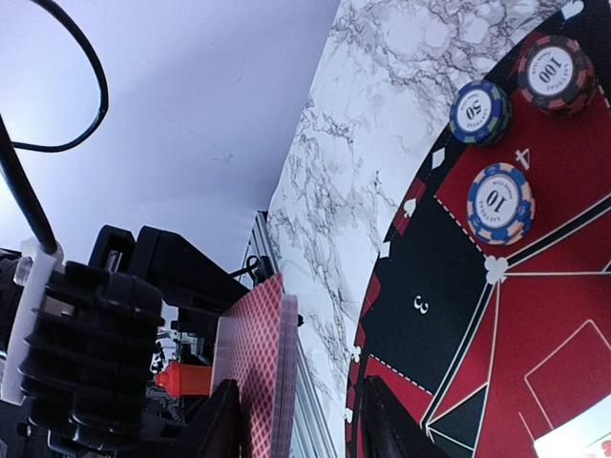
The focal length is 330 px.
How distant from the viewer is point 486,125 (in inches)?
6.15

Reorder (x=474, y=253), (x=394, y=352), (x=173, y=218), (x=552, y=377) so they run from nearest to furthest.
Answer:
(x=552, y=377) → (x=474, y=253) → (x=394, y=352) → (x=173, y=218)

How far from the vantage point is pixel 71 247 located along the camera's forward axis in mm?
623

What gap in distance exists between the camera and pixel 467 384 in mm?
158

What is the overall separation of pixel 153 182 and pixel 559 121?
23.86 inches

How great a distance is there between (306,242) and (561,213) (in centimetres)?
30.8

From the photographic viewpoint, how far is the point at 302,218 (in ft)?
1.412

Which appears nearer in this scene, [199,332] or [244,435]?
[244,435]

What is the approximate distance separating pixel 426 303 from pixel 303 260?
0.223m

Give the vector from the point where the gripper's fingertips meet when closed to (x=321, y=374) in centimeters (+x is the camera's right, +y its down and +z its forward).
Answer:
(2.4, 10.5, 23.2)

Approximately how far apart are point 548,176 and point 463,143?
0.220 ft

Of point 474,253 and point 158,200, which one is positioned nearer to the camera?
point 474,253

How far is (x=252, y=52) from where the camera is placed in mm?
464

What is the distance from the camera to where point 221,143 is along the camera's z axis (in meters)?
0.556

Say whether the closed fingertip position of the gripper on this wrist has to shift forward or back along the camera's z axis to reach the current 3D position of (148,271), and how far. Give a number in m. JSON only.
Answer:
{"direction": "forward", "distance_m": 0.031}

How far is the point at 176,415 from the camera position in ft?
8.768

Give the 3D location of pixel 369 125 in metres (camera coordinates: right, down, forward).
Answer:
(0.069, -0.097, 0.302)

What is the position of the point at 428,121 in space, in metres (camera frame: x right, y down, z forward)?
(0.097, -0.078, 0.225)

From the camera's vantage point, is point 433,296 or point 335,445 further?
point 335,445

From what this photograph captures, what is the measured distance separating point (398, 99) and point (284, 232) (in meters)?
0.278

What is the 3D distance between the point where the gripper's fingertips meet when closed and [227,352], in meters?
0.052

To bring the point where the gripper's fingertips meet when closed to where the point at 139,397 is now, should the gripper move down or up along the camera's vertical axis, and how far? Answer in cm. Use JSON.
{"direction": "up", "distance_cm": 2.2}

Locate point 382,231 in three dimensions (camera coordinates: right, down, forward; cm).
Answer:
(7.0, 0.4, 26.6)

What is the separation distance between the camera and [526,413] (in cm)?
11.8

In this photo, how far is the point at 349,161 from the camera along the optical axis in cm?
33.2

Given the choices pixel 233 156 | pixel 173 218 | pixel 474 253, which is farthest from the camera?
pixel 173 218

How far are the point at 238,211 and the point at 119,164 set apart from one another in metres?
0.252
